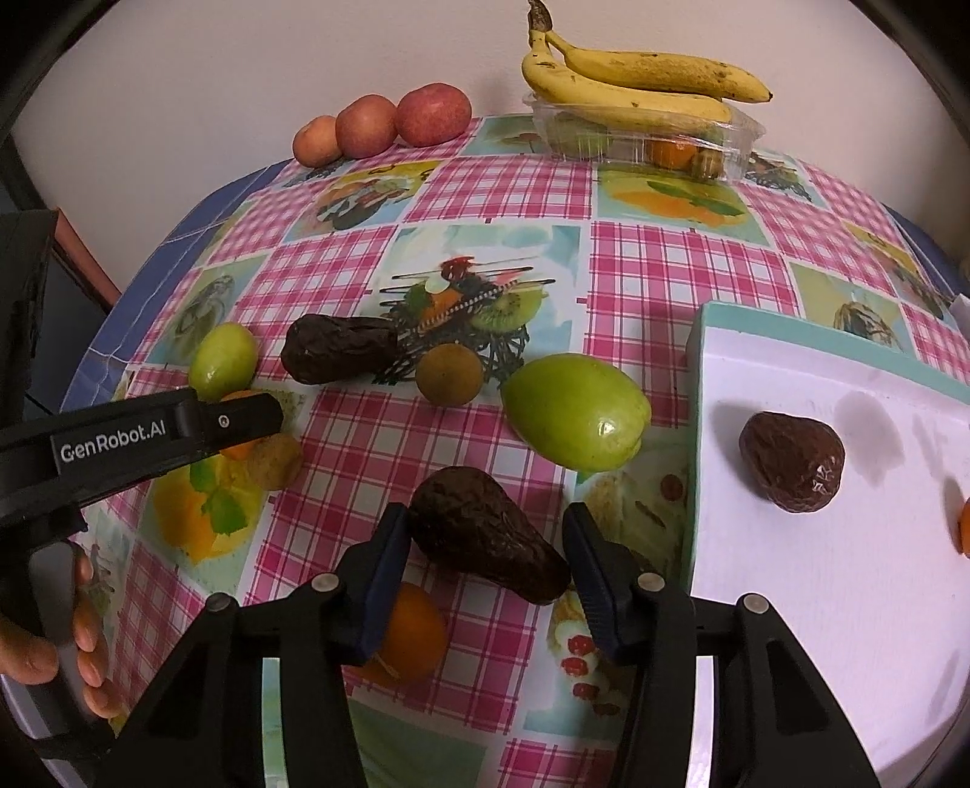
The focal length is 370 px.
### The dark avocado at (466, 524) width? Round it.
Best guess: 3 cm.

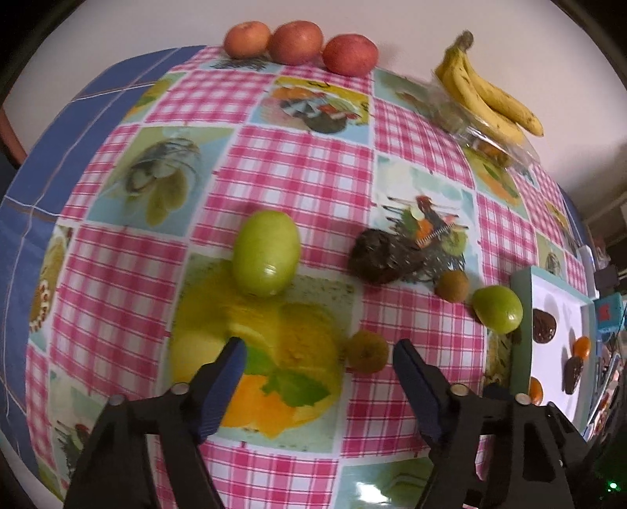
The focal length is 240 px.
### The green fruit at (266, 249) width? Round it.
Best guess: 4 cm.

